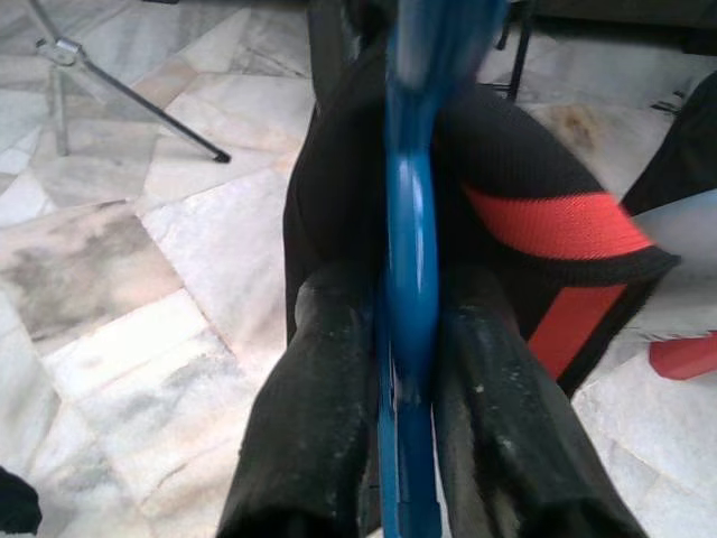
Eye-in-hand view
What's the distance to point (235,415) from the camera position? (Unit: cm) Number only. 81.3
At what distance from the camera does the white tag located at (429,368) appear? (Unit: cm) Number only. white tag not found
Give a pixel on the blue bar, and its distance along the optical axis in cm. (410,224), 7.7 centimetres
